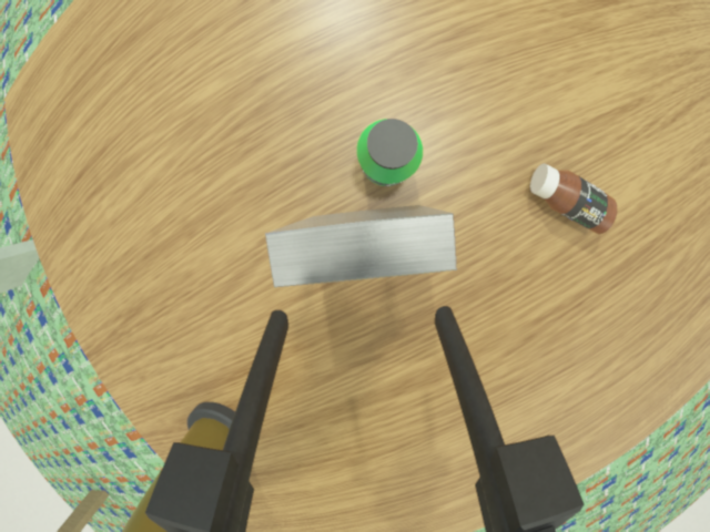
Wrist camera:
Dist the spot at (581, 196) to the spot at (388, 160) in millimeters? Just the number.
192

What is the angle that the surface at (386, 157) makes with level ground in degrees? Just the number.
1

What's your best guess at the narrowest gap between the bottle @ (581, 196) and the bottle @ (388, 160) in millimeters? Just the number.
116

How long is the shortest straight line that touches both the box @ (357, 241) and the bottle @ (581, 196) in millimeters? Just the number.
108

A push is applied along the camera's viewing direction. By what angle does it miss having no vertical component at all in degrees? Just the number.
77

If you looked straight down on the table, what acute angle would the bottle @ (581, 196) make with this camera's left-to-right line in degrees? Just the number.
19

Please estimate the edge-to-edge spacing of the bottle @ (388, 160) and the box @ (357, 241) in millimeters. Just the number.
20

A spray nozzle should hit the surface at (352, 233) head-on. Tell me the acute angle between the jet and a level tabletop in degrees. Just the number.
90

